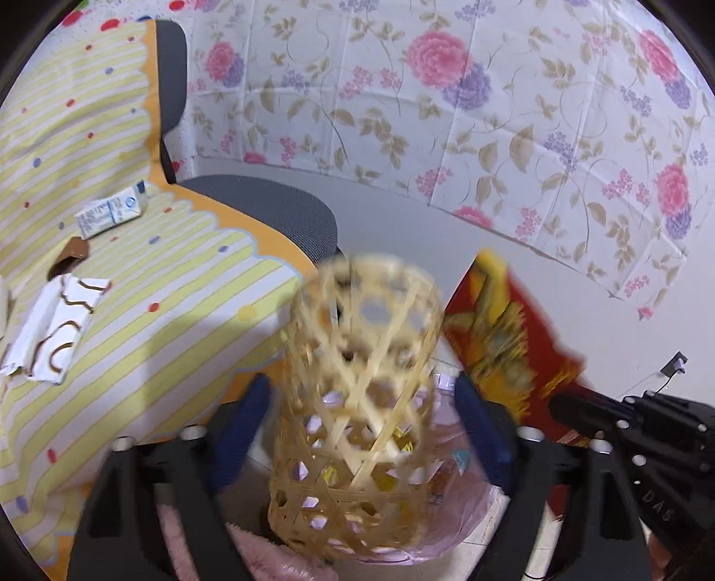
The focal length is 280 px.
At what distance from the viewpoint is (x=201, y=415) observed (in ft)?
0.475

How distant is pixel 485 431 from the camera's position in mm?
78

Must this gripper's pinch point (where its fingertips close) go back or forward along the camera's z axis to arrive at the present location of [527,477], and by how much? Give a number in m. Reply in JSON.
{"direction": "back", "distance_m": 0.079}

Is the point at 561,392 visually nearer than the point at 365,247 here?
Yes

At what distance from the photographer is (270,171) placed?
1.846ft

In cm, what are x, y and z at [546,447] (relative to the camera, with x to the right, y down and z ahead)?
(5.7, 4.3, 6.1)

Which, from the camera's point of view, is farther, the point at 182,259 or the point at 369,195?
the point at 369,195

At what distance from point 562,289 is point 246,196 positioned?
23.09 inches

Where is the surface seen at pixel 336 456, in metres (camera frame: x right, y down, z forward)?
(-0.008, 0.053, 0.085)

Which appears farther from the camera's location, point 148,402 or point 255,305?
point 255,305

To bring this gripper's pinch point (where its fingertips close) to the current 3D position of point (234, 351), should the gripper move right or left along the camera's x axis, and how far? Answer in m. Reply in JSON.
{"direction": "left", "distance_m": 0.082}

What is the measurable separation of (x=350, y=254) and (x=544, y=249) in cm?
42.1

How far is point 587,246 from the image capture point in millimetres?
383

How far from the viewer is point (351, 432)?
0.092m

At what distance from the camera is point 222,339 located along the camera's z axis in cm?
16.4

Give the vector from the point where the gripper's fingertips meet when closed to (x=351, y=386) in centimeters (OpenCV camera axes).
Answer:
(-0.3, -0.5, -3.3)

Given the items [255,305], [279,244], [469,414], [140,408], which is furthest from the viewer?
[279,244]

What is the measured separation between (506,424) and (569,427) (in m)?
0.080

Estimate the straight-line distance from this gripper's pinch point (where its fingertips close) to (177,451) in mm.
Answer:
89

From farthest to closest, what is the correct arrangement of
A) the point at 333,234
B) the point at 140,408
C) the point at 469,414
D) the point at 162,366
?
the point at 333,234
the point at 162,366
the point at 140,408
the point at 469,414

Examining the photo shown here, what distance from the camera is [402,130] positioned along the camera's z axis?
1.335ft

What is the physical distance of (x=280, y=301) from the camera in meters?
0.199

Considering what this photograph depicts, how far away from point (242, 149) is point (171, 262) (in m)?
0.493

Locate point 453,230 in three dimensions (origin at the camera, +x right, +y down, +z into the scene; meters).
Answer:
(0.179, -0.141, 0.492)

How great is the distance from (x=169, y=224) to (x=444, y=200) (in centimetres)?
43.8

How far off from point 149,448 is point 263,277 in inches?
6.10

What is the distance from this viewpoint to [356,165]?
1.589ft
